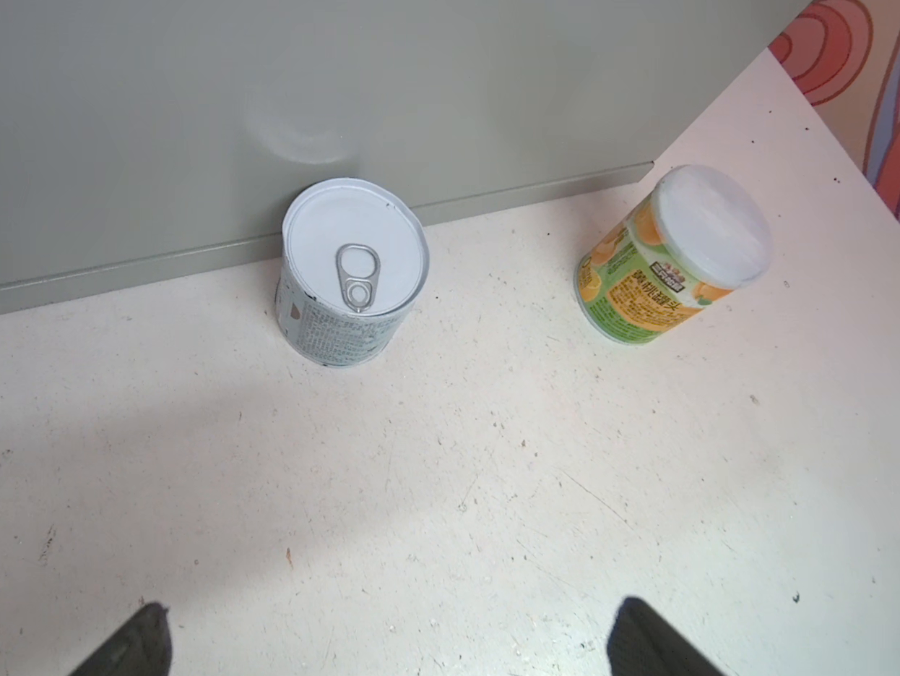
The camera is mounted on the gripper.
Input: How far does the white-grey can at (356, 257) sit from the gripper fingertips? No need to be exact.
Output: 17 centimeters.
